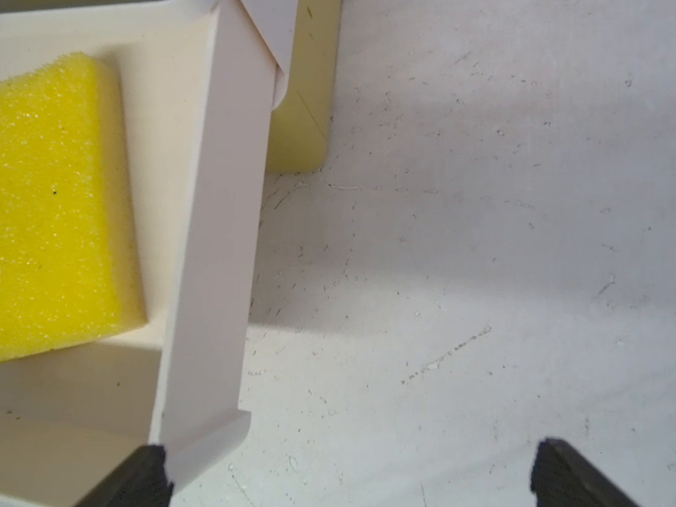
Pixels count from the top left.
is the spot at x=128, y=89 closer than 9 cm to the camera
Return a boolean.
false

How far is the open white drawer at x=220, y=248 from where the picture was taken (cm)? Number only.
15

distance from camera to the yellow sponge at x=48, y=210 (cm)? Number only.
18

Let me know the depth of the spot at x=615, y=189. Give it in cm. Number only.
22

